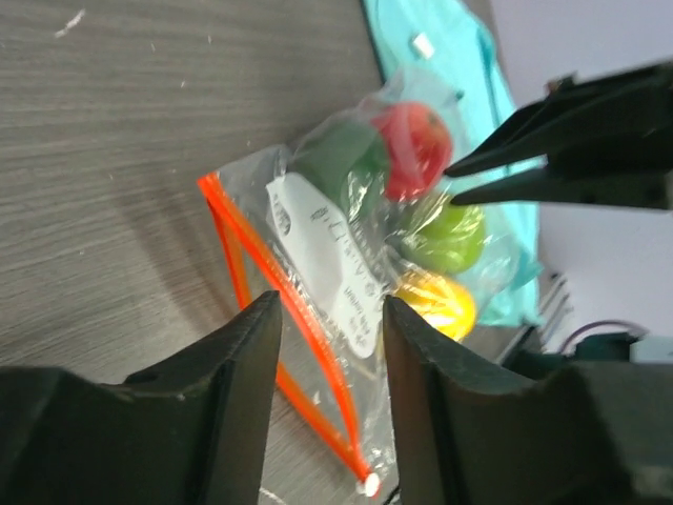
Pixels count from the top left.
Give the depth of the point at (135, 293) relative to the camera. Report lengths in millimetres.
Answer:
Roughly 217 millimetres from the viewpoint.
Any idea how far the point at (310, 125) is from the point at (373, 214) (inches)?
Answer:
The distance is about 3.8 inches.
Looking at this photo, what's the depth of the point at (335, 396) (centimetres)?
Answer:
Depth: 23.9 centimetres.
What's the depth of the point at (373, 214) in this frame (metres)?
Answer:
0.295 metres, roughly.
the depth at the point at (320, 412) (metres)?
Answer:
0.299 metres, roughly.
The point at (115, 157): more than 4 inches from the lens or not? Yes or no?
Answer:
yes
